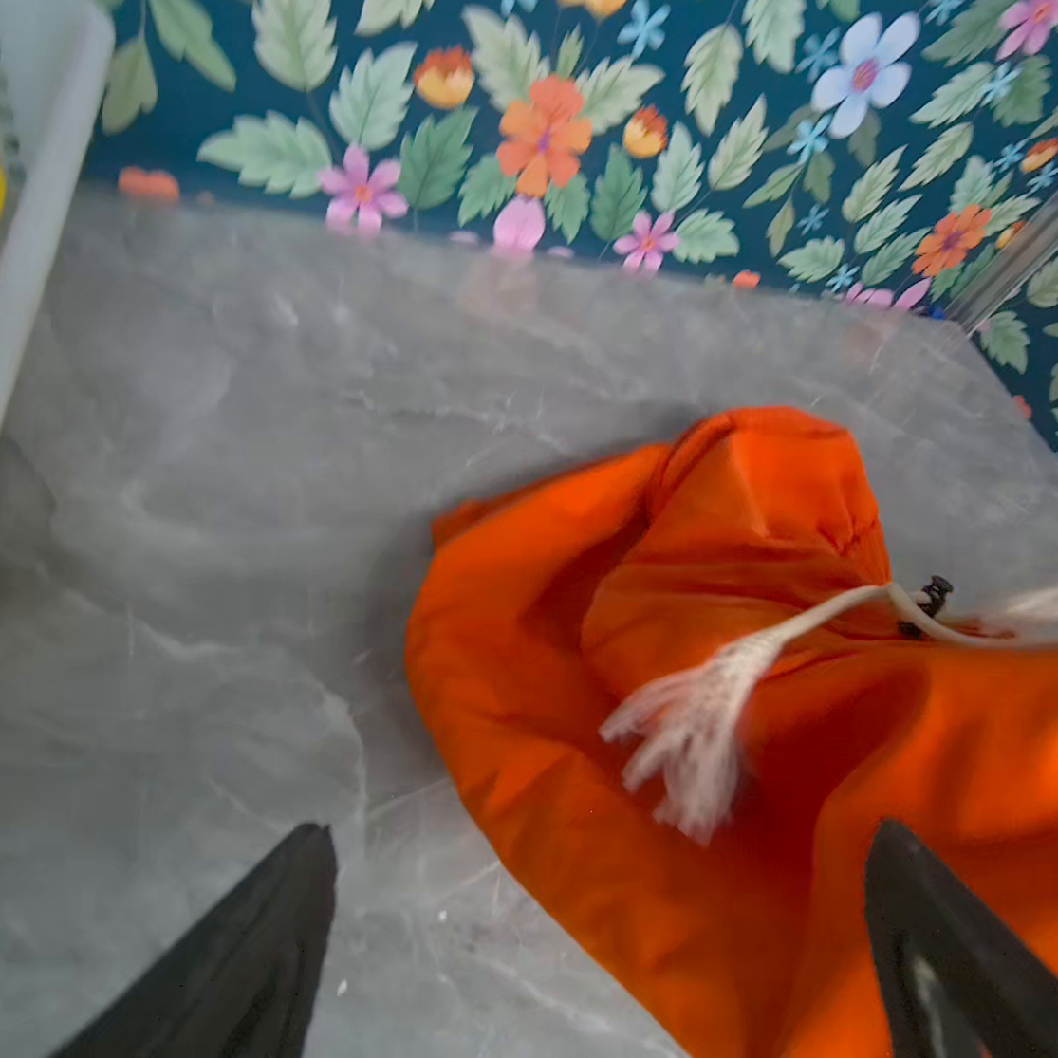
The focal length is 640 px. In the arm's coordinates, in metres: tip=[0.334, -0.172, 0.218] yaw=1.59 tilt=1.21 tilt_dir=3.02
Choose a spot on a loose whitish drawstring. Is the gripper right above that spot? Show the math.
Loose whitish drawstring: at (716, 698)
Going straight down, the gripper lands at: (398, 1003)
Offset right in the image ~ 0.073 m
Offset up in the image ~ 0.071 m
Image right, in the arm's axes = (cos(yaw), sin(yaw)) = (cos(1.59), sin(1.59)) = (-0.019, 1.000)
Image up, in the arm's axes = (-sin(yaw), cos(yaw)) = (-1.000, -0.019)
Move = offset right * image right + offset up * image up = 0.073 * (-0.019, 1.000) + 0.071 * (-1.000, -0.019) = (-0.072, 0.072) m
New position = tip + move = (0.334, -0.172) + (-0.072, 0.072) = (0.262, -0.100) m
Length of the move = sqrt((-0.072)**2 + 0.072**2) = 0.102 m
Lined up (within 0.02 m)? 0.102 >= 0.02, so no
